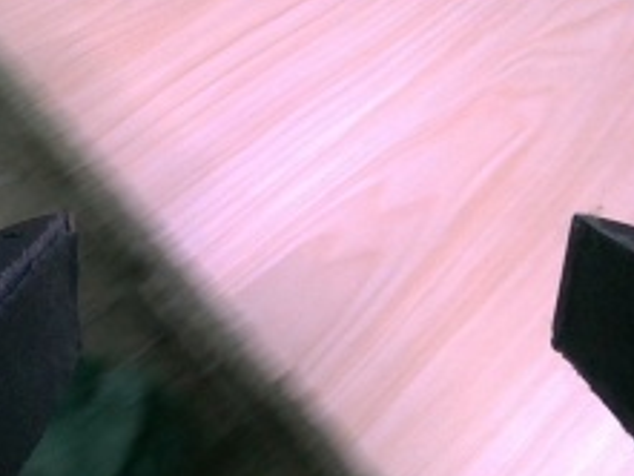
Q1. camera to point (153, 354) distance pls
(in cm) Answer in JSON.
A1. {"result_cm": 24.9}

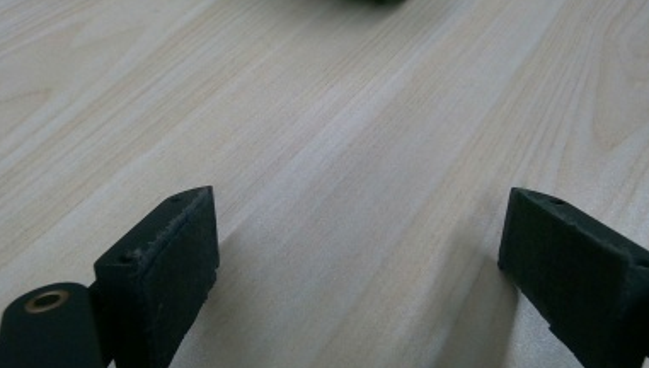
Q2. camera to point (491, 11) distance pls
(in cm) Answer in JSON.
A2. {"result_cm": 15.4}

